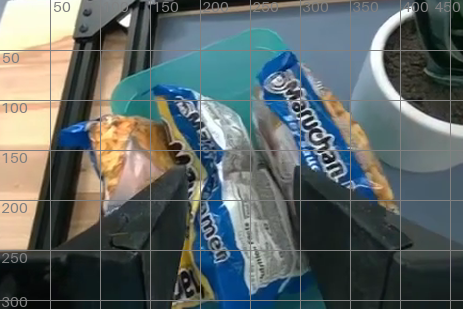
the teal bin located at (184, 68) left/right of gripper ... Left
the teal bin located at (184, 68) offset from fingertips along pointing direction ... 0.152 m
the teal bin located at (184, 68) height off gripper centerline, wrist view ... 0.004 m up
